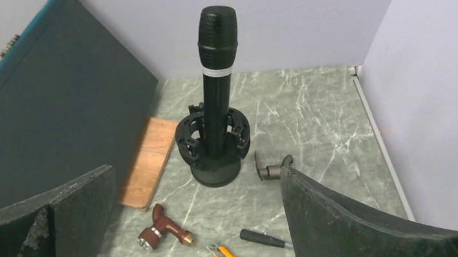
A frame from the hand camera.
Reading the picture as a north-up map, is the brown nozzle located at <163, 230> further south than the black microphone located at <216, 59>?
yes
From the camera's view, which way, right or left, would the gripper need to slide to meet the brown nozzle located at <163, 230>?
left
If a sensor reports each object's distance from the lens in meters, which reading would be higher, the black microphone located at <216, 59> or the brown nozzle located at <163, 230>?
the brown nozzle
